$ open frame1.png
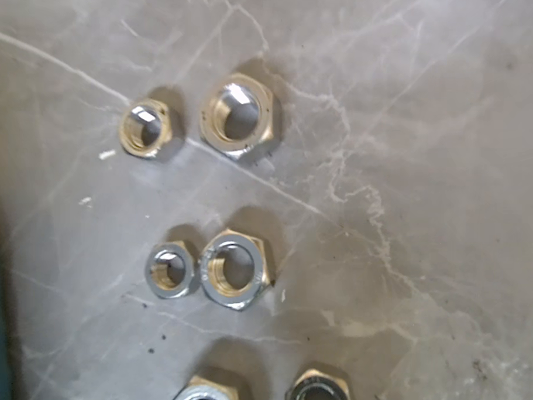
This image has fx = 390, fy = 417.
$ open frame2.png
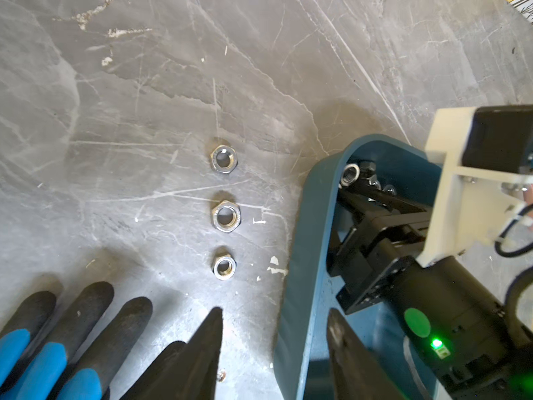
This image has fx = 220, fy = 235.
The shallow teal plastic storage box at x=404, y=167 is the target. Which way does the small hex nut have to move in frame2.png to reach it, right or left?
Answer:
right
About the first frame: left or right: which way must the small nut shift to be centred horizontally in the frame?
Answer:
right
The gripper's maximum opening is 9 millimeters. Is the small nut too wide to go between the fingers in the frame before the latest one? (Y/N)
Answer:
Y
